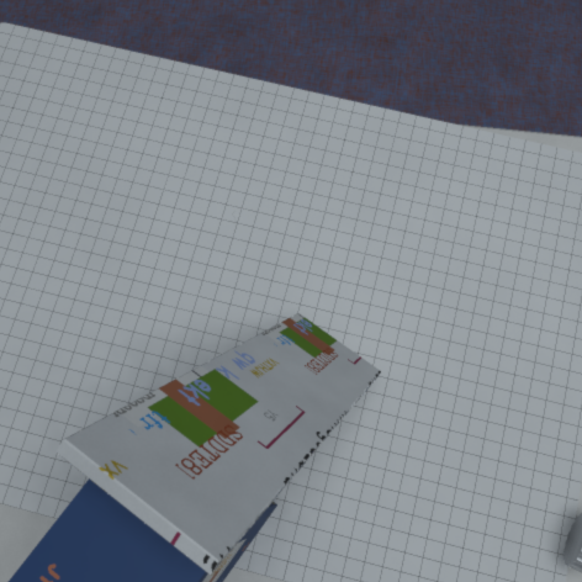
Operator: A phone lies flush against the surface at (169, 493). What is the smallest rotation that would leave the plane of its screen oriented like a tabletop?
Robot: 61 deg
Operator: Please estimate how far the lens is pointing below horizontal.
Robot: 74 deg
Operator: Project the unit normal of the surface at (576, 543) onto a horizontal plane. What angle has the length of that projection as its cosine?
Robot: 0 deg
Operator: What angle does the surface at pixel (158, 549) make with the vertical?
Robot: 90 deg
